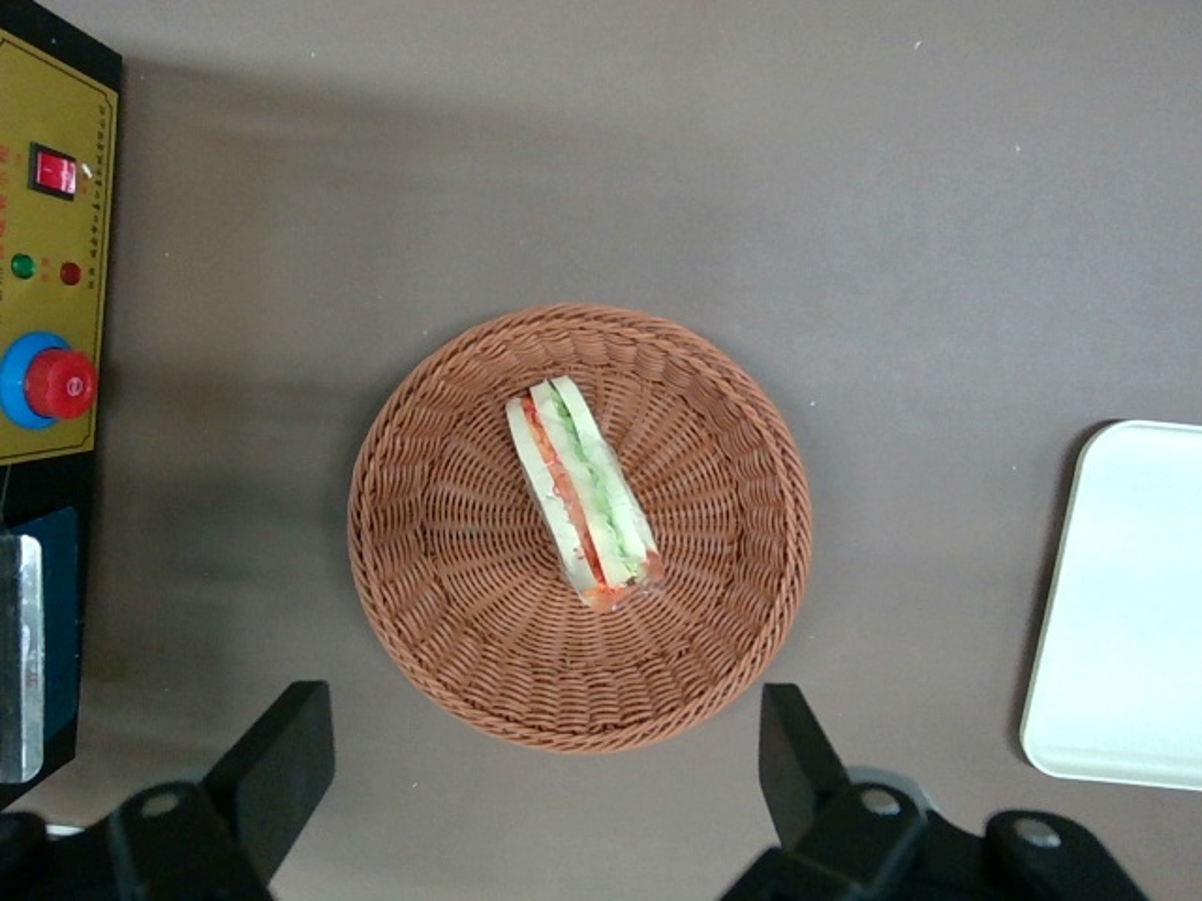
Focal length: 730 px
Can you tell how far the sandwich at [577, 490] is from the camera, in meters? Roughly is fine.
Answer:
Roughly 0.43 m.
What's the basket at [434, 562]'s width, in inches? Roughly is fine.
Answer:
Roughly 11 in.
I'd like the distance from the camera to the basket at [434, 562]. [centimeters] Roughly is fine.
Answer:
Roughly 51 cm.
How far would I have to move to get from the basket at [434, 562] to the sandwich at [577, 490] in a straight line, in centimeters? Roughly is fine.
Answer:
Roughly 14 cm.
